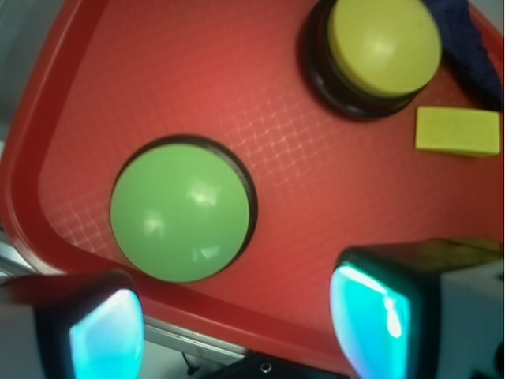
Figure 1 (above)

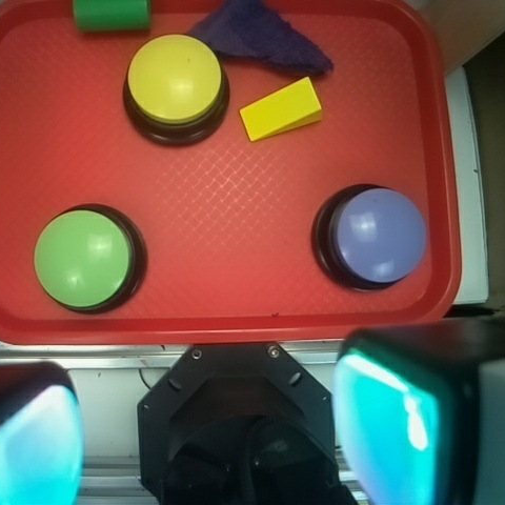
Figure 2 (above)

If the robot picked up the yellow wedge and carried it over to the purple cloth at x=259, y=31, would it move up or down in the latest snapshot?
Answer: Up
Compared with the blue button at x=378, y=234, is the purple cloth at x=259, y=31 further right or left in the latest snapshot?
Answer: Left
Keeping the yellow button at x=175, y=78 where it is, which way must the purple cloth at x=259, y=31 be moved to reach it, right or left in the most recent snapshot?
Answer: Left
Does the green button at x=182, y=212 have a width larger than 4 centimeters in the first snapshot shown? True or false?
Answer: True
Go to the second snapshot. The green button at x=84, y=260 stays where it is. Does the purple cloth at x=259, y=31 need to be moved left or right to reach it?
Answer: Left
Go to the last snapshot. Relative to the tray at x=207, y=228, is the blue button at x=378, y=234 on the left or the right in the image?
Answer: Right
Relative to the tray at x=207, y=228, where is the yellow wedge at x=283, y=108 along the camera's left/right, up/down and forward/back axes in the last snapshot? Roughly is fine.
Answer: Right 6 centimeters, up 10 centimeters, back 0 centimeters
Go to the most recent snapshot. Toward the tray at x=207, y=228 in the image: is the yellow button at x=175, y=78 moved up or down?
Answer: Down
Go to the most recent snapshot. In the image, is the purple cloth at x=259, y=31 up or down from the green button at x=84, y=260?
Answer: Up
